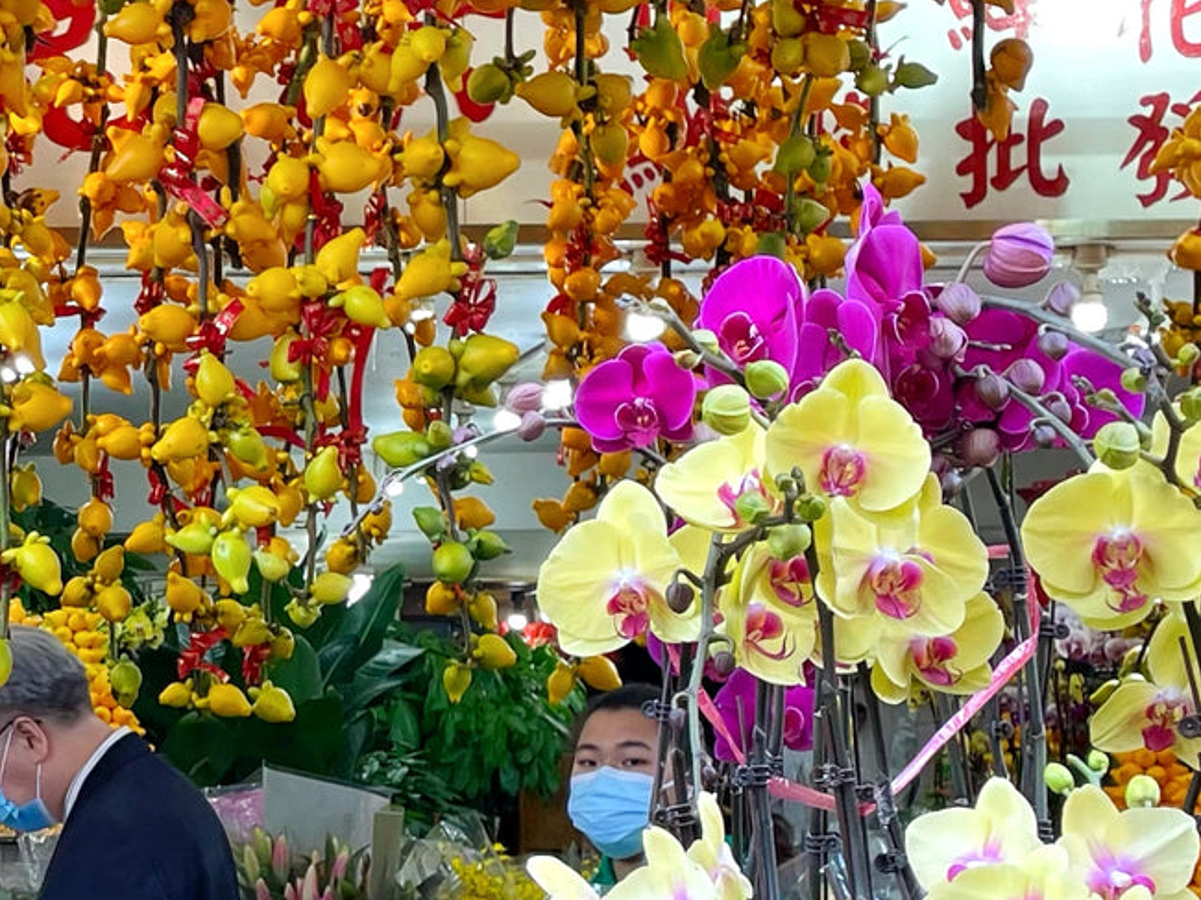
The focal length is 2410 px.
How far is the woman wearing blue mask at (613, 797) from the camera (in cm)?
245.1
